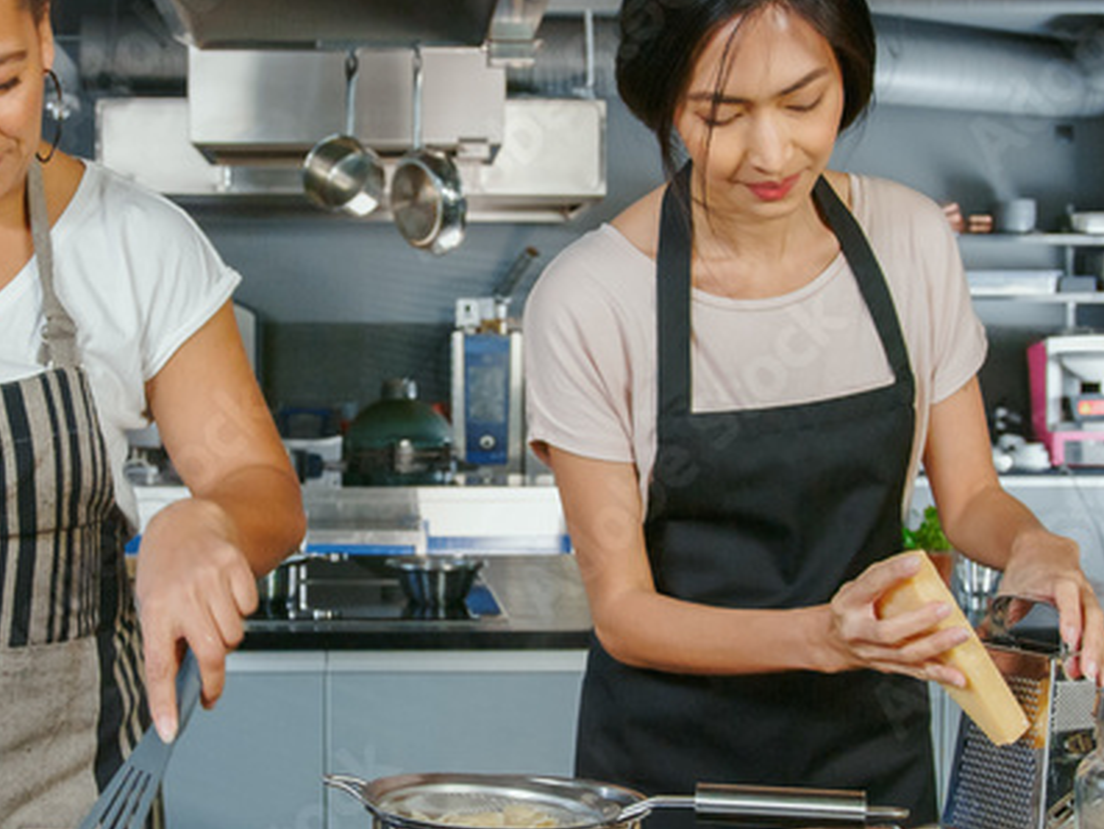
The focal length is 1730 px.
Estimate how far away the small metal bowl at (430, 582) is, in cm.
353.1
